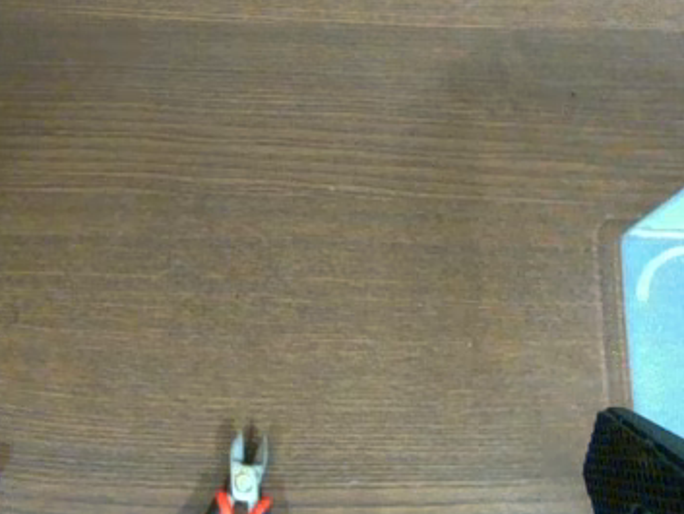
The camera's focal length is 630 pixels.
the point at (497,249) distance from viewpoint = 32.8 cm.
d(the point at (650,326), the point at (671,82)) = 14.2 cm.
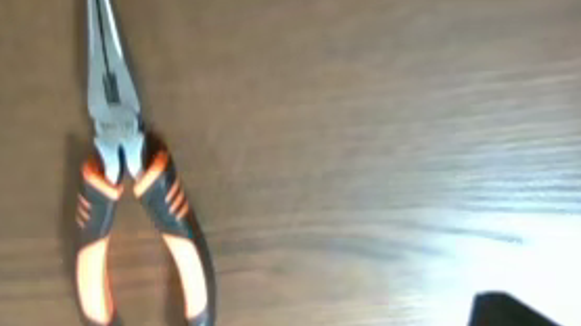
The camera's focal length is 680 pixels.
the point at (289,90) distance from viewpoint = 25.5 cm.
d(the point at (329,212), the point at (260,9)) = 8.5 cm.
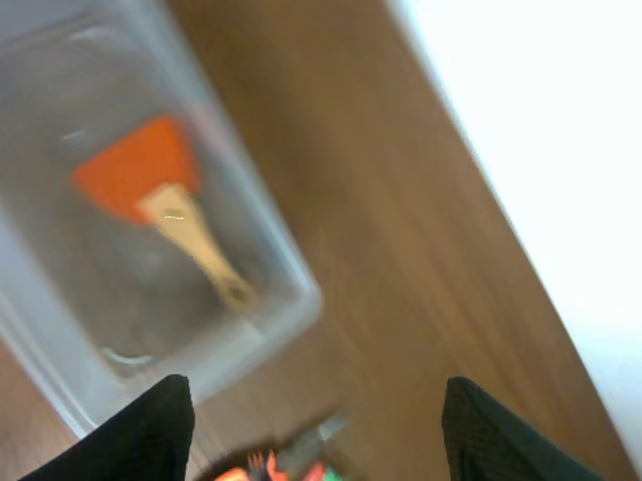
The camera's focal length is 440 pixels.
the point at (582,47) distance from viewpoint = 34.9 cm.
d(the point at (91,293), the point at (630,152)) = 47.4 cm.
